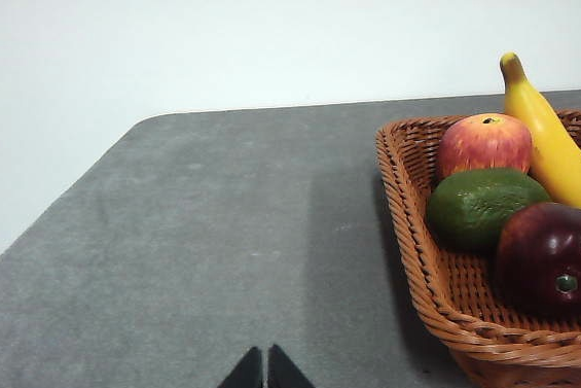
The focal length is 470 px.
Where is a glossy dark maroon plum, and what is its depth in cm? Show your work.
Position in the image: (540, 277)
Opposite edges: (540, 203), (540, 314)
Size in the image = 314 - 203 = 111 px
Real size ≈ 6.4 cm
Distance from the camera = focal length * real size / size in the image = 470 * 6.4 / 111 = 27.1 cm
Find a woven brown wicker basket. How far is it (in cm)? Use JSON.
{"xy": [515, 354], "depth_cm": 19.7}
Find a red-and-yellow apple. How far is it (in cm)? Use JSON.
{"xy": [485, 139], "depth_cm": 34.6}
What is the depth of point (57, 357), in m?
0.30
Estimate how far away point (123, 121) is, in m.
0.74
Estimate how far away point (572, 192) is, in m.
0.33
